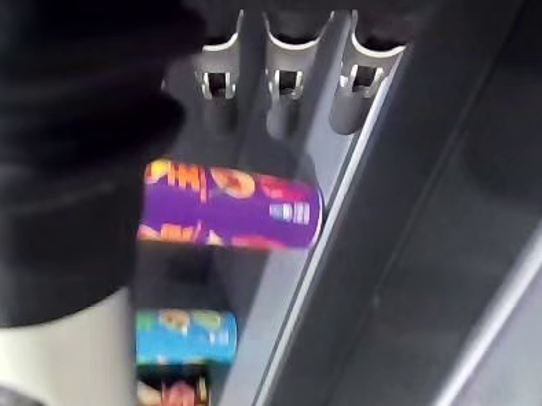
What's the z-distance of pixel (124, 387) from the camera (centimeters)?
~10.3 centimeters

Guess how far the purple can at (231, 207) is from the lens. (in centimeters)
~36.4 centimeters

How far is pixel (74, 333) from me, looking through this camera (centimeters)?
~8.0 centimeters

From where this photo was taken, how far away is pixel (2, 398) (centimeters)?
~8.3 centimeters

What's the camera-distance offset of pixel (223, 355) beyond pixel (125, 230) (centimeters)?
~45.0 centimeters

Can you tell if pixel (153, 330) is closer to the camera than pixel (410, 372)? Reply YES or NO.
YES

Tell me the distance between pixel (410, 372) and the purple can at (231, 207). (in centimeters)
~52.3 centimeters

